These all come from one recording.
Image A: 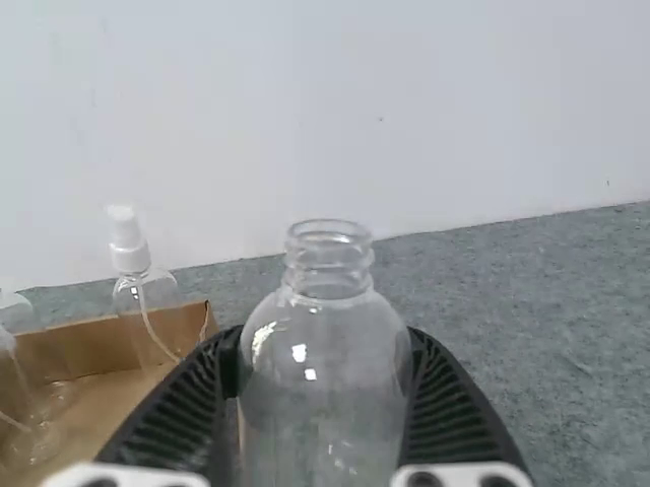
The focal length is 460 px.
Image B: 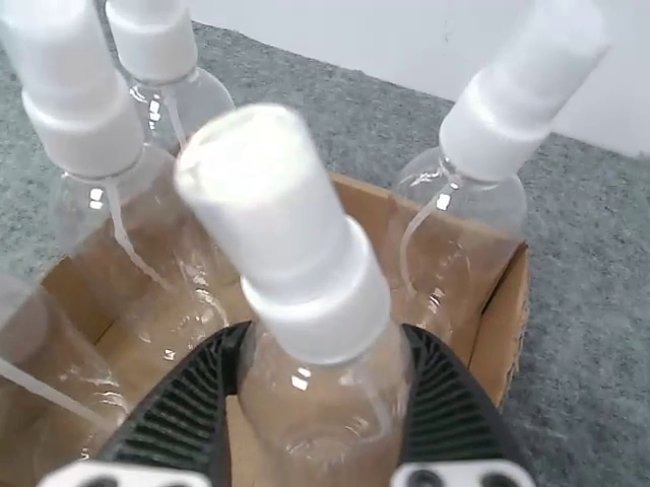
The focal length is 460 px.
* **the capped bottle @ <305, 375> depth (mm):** 98
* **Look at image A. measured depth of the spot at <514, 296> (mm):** 380
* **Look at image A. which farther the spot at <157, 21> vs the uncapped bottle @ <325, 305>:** spot at <157, 21>
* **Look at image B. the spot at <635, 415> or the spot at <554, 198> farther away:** spot at <554, 198>
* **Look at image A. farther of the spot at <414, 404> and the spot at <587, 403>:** spot at <587, 403>
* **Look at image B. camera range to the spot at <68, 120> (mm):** 100
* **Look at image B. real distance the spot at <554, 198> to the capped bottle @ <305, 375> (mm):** 220
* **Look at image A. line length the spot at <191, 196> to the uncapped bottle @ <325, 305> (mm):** 396
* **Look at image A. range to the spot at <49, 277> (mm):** 512
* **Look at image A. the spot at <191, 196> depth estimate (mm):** 471
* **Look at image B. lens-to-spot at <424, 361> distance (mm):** 108
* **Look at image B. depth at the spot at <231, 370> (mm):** 112
